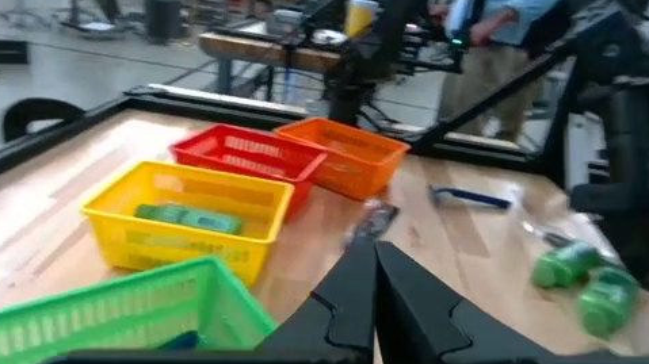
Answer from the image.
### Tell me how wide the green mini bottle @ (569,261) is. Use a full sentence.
Edge to edge, the green mini bottle @ (569,261) spans 4.4 cm.

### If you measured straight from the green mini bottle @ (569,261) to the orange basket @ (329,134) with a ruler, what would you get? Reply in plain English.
Straight-line distance, the green mini bottle @ (569,261) to the orange basket @ (329,134): 41.2 cm.

